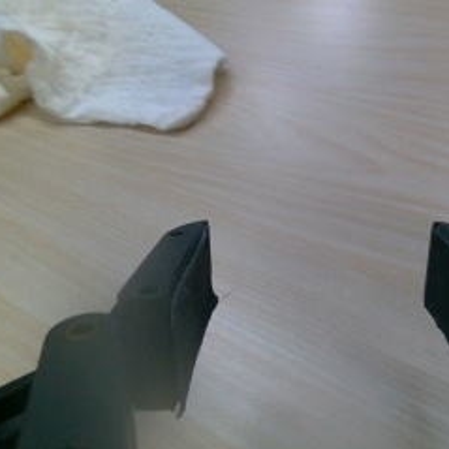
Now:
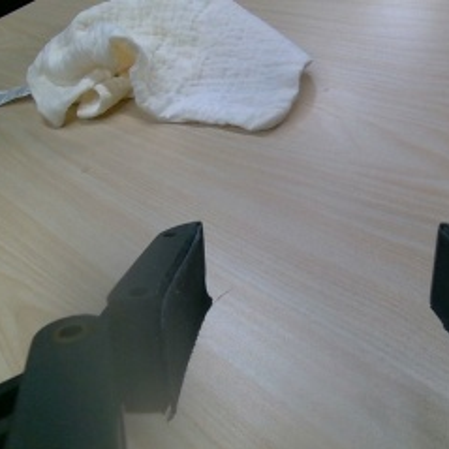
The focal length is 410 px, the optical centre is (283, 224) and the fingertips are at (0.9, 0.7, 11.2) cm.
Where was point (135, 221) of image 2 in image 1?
[34, 233]
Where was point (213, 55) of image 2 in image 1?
[123, 52]
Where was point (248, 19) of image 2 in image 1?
[160, 14]
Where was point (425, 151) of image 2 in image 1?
[340, 146]
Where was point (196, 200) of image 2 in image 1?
[103, 205]
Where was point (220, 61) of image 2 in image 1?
[131, 58]
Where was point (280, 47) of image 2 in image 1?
[194, 44]
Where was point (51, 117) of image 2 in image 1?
out of view
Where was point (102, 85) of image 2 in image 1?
out of view
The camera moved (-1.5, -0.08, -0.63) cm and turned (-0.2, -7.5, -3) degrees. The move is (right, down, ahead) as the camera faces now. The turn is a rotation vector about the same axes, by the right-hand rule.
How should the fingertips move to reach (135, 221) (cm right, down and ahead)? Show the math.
Same point in image 1: (34, 233)
Lens distortion: small
Without the rotation = (34, 233) rotated by (0.2, 7.5, 3) degrees = (102, 220)
Disparity in x = 102 - 135 = -33 px
Pixels from centre = 102 - 283 = -181 px
Depth = (focal length * move right - pixels from centre * move ahead) / disparity = (410 * (-1.5) - (-181) * (-0.63)) / (-33) = (-615 - 114.03) / (-33) = -729.03 / (-33) = 22.1 cm
Right of the camera = (x - centre x) * depth / focal length = (135 - 283) * 22.1 / 410 = -8.0 cm
Down from the camera = (y - centre y) * depth / focal length = (221 - 224) * 22.1 / 410 = -0.2 cm
From the fingertips = (right, down, depth) - fingertips = (-8.0, -0.2, 22.1) - (0.9, 0.7, 11.2) = (-8.9, -0.9, 10.9) cm
Would closing now pinch that exact spot? no
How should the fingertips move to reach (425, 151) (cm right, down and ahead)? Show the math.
Same point in image 1: (340, 146)
Lens distortion: small
Without the rotation = (340, 146) rotated by (0.2, 7.5, 3) degrees = (400, 147)
Disparity in x = 400 - 425 = -25 px
Pixels from centre = 400 - 283 = 117 px
Depth = (focal length * move right - pixels from centre * move ahead) / disparity = (410 * (-1.5) - 117 * (-0.63)) / (-25) = (-615 - (-73.71)) / (-25) = -541.29 / (-25) = 21.7 cm
Right of the camera = (x - centre x) * depth / focal length = (425 - 283) * 21.7 / 410 = 7.5 cm
Down from the camera = (y - centre y) * depth / focal length = (151 - 224) * 21.7 / 410 = -3.9 cm
From the fingertips = (right, down, depth) - fingertips = (7.5, -3.9, 21.7) - (0.9, 0.7, 11.2) = (6.6, -4.6, 10.5) cm
Would closing now pinch that exact spot? no
